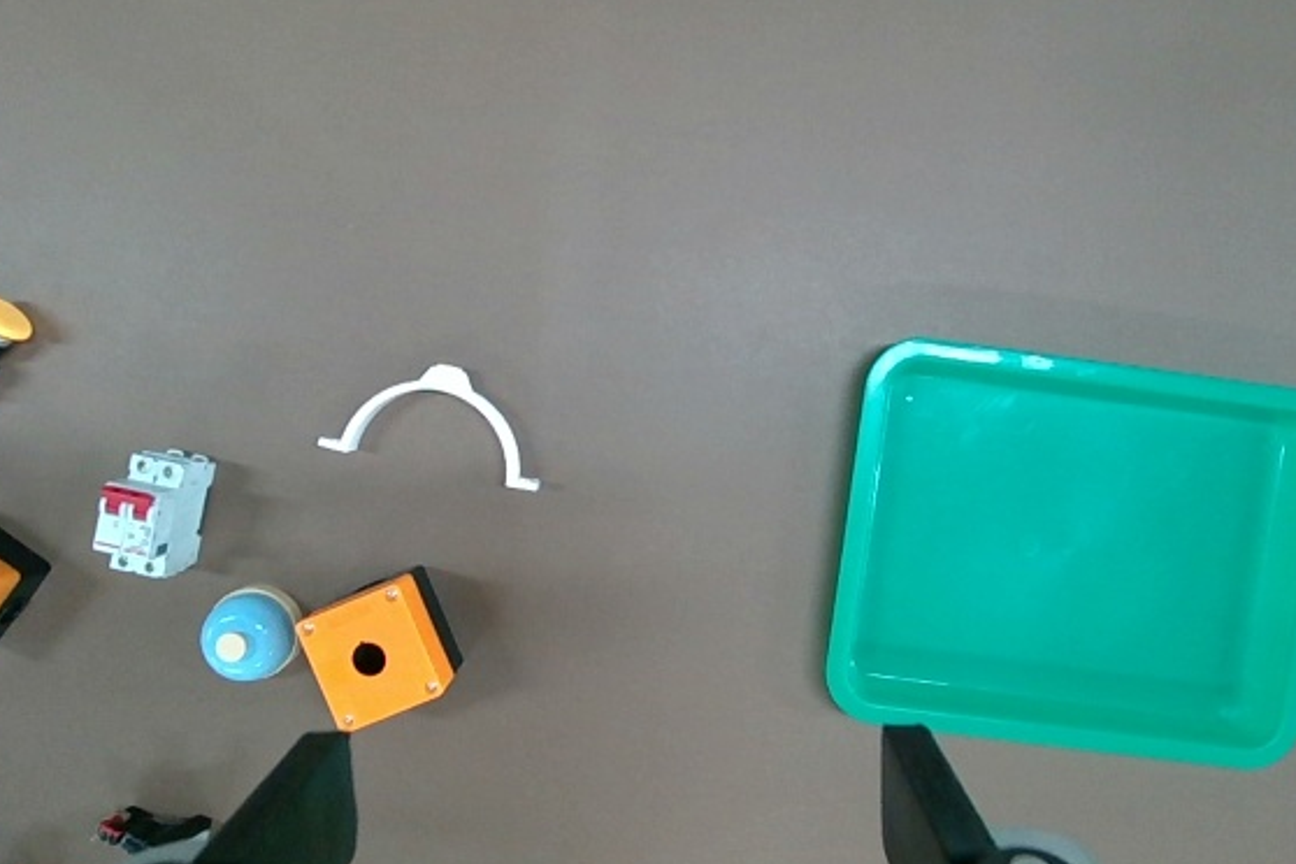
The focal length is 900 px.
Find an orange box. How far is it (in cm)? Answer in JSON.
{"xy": [379, 646], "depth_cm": 57.4}
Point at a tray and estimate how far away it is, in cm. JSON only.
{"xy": [1085, 551], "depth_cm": 63.2}
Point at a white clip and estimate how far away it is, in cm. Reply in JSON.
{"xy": [442, 379], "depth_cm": 61.2}
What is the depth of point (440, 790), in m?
0.636
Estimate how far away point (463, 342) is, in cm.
62.5
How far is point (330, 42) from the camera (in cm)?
61.6
